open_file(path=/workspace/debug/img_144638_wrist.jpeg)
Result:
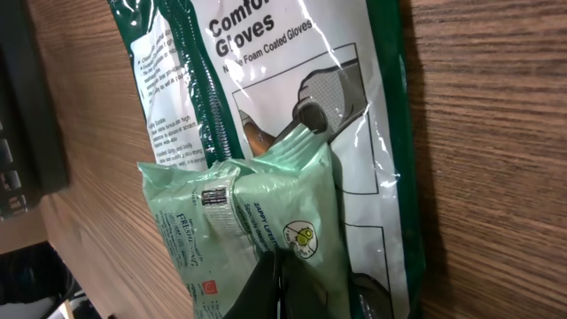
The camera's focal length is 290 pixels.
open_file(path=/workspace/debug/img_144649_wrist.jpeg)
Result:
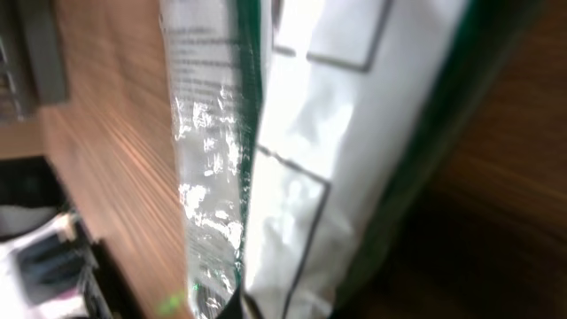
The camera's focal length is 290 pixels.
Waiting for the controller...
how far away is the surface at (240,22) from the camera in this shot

10.1 cm

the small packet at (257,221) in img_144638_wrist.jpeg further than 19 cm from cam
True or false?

false

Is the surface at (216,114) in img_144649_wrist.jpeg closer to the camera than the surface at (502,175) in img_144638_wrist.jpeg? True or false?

false

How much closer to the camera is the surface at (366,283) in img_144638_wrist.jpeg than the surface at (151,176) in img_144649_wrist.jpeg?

11.9 cm

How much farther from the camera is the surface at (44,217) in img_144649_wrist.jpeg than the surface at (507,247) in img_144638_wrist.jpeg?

120.7 cm

